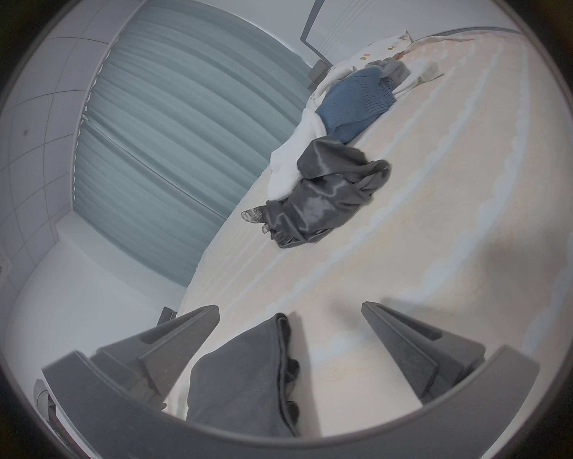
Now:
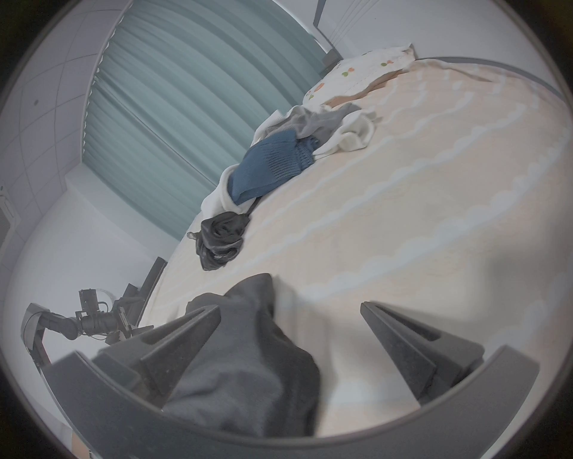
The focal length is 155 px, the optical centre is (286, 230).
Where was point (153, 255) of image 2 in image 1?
[158, 305]
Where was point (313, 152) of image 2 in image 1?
[393, 91]
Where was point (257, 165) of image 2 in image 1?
[352, 95]
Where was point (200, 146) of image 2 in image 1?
[202, 178]
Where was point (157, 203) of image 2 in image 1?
[159, 247]
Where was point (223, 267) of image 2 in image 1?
[368, 204]
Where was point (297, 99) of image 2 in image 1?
[295, 116]
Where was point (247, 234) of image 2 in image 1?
[377, 158]
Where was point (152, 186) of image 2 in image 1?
[152, 229]
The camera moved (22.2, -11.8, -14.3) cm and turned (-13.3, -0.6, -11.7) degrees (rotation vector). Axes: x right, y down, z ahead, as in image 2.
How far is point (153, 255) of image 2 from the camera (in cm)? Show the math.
In image 1: (158, 305)
Lens distortion: too large to triangulate
Estimated depth ≈ 213.2 cm
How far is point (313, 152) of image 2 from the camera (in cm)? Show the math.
In image 1: (393, 91)
Lens distortion: too large to triangulate
Estimated depth ≈ 28.0 cm
